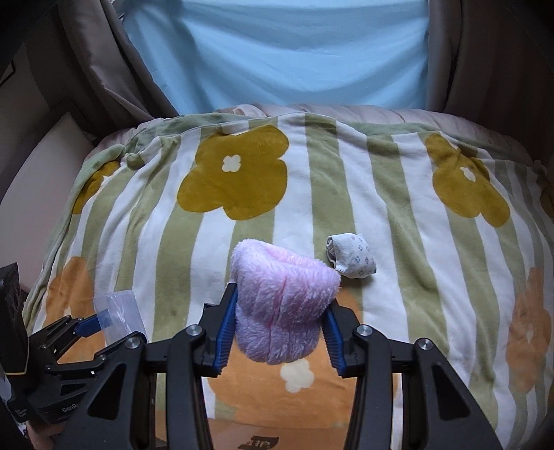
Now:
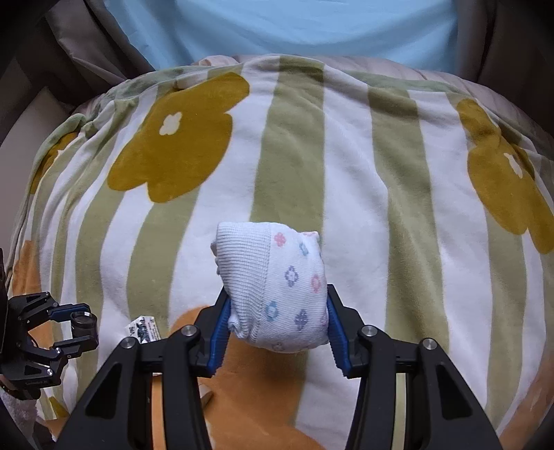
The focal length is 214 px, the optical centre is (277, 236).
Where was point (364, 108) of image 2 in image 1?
[364, 153]
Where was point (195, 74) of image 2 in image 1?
[237, 123]
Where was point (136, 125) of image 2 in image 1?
[189, 161]
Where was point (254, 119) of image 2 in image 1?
[301, 164]
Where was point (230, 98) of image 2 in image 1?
[278, 147]
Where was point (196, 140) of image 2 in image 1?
[260, 177]
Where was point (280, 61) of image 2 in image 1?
[305, 118]
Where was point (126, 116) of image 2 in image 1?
[171, 152]
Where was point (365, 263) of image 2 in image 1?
[380, 243]
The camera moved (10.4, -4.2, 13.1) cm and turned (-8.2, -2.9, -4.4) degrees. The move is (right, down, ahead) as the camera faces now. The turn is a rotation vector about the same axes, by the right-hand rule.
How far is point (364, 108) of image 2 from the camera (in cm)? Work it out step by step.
Same point in image 1: (364, 153)
Lens distortion: too large to triangulate
Estimated depth ≈ 23.7 cm
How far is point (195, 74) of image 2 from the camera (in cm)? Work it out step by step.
Same point in image 1: (237, 123)
Lens distortion: too large to triangulate
Estimated depth ≈ 29.6 cm
